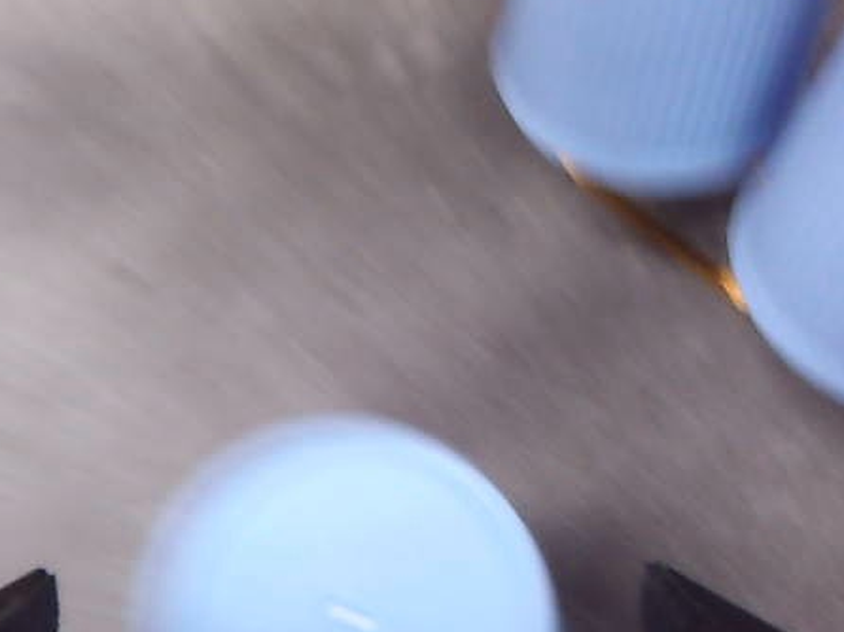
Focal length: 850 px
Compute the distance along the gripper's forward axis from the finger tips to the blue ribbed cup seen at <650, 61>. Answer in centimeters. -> Around 10.8cm
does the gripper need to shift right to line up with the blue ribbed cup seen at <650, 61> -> Yes
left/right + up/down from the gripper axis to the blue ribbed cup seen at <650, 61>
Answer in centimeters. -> Right by 6.9cm, then up by 7.1cm
